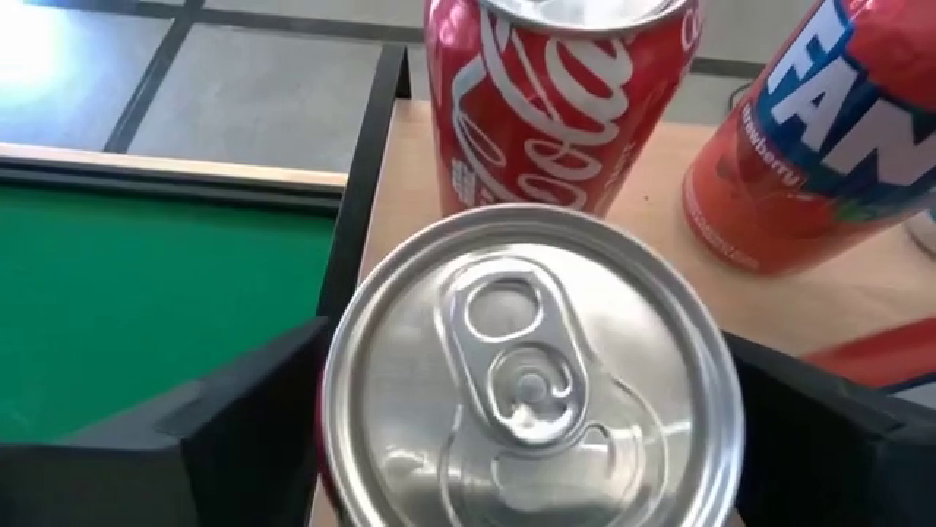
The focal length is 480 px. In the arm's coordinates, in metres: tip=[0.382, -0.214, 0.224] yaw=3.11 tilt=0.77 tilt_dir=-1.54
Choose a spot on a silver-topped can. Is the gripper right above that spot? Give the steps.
Silver-topped can: at (522, 372)
Spot straight below the gripper: (513, 343)
Offset right in the picture ≈ 0.000 m
Offset up in the picture ≈ -0.012 m
Picture right, in the arm's axes = (cos(yaw), sin(yaw)) = (cos(3.11), sin(3.11)) = (-1.000, 0.032)
Picture up, in the arm's axes = (-sin(yaw), cos(yaw)) = (-0.032, -1.000)
Move = offset right · picture right + offset up · picture up = 0.000 · (-1.000, 0.032) + (-0.012) · (-0.032, -1.000) = (0.000, 0.012) m
Target = tip + move = (0.382, -0.214) + (0.000, 0.012) = (0.382, -0.202) m
Length of the move = √(0.000² + 0.012²) = 0.012 m
Lined up (within 0.02 m)? 0.012 < 0.02, so yes
